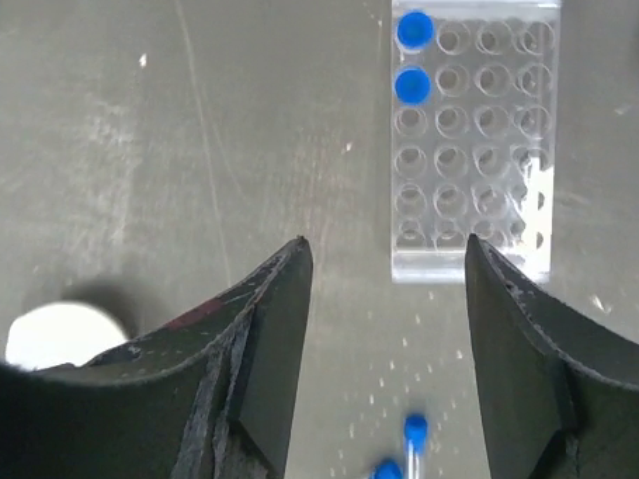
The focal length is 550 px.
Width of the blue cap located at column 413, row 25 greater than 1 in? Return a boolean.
False
